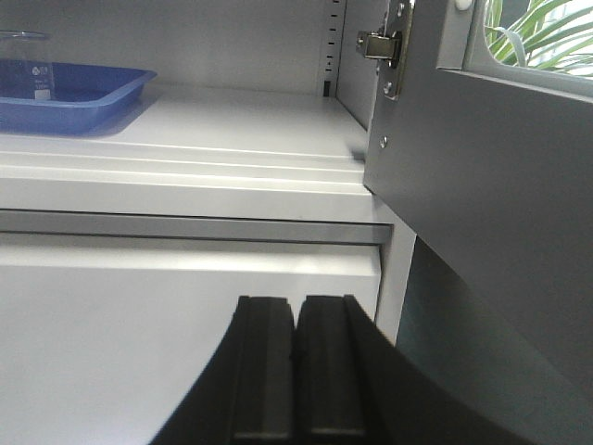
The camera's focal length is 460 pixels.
Is pixel x=241, y=172 set back farther from the camera than the door at x=499, y=194? Reply YES or NO.
YES
Give the depth of pixel x=196, y=40 relative to the camera. Use meters. A rough figure will do.
Approximately 0.71 metres
Tell me which of pixel x=27, y=293 and pixel x=258, y=349 is more distant from the lens.
Pixel x=27, y=293
What's the depth to pixel x=389, y=390 in meters? A rough figure will do.
Approximately 0.08 metres
Is pixel x=206, y=87 further away from the camera than pixel x=296, y=399? Reply YES or NO.
YES
